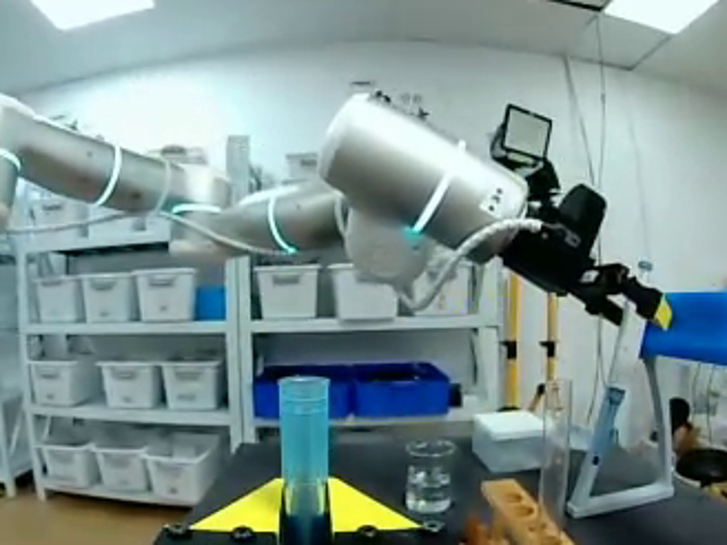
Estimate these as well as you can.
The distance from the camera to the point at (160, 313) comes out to 194 centimetres.
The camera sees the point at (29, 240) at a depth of 197 centimetres.
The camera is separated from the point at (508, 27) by 246 centimetres.
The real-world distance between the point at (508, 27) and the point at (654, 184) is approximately 140 centimetres.
